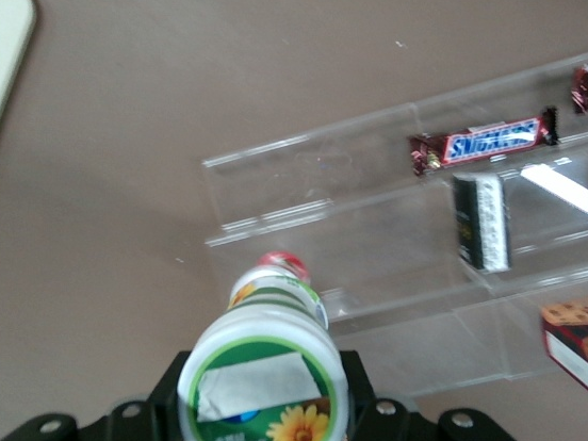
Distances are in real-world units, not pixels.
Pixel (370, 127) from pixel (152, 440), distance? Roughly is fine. 0.40 meters
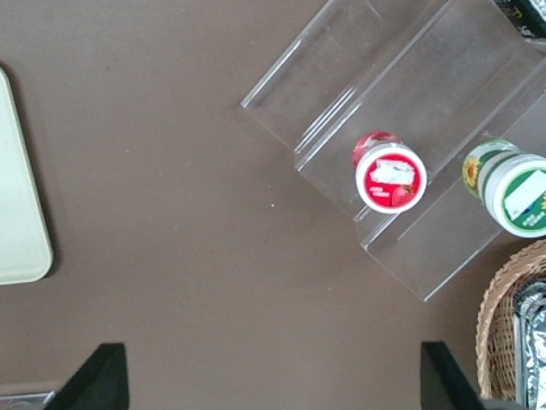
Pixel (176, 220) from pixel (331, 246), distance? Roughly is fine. 0.18 meters
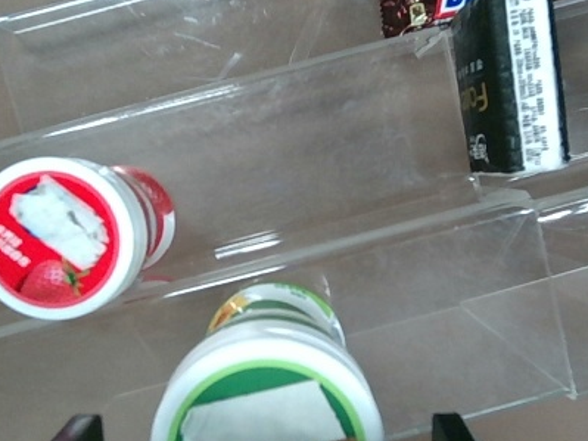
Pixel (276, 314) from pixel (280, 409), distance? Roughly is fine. 0.03 meters
